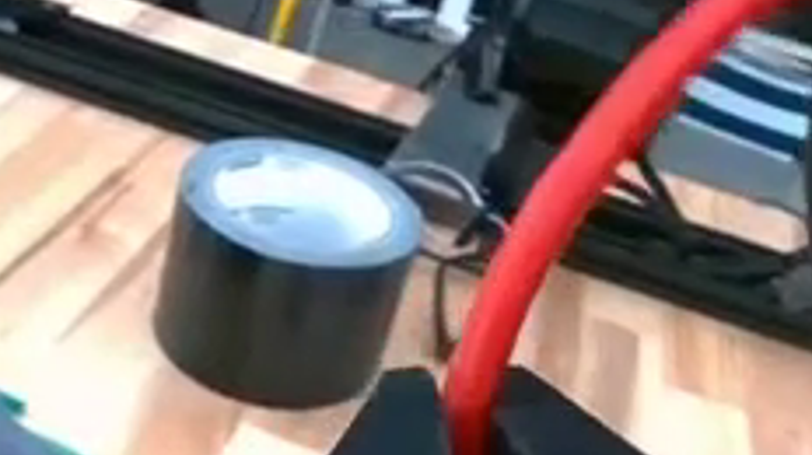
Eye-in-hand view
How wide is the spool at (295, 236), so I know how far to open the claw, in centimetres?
A grasp on the spool at (295, 236) requires a jaw opening of about 9.7 cm.
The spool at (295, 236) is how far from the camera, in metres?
The camera is separated from the spool at (295, 236) by 0.460 m.
